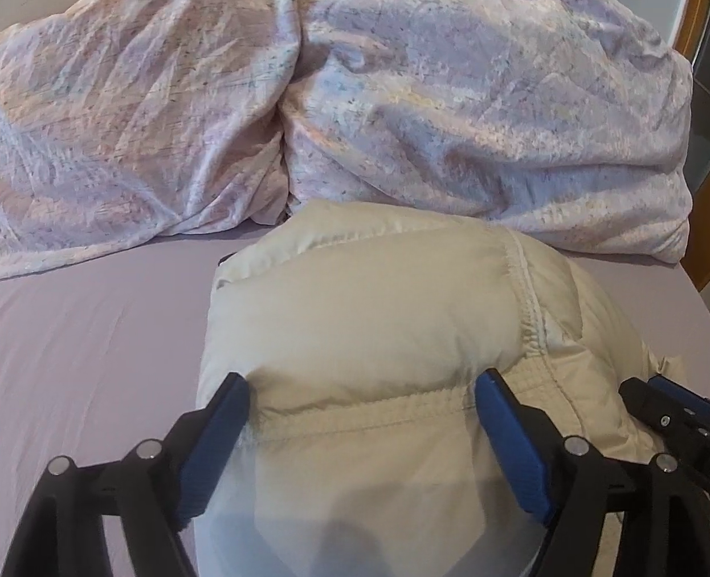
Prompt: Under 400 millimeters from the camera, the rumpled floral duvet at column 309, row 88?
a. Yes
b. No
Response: a. Yes

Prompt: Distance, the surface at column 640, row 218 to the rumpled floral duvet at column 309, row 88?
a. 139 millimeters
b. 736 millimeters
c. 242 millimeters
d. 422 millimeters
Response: d. 422 millimeters

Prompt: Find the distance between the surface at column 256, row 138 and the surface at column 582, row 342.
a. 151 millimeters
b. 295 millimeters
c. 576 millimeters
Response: b. 295 millimeters

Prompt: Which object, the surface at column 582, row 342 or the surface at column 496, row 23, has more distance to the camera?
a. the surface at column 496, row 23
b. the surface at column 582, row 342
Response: a. the surface at column 496, row 23

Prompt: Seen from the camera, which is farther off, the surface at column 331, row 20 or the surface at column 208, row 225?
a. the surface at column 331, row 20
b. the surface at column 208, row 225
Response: b. the surface at column 208, row 225

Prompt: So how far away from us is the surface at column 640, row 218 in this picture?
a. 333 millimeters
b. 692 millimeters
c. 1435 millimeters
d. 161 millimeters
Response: a. 333 millimeters

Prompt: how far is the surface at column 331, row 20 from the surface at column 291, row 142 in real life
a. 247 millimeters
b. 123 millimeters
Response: b. 123 millimeters

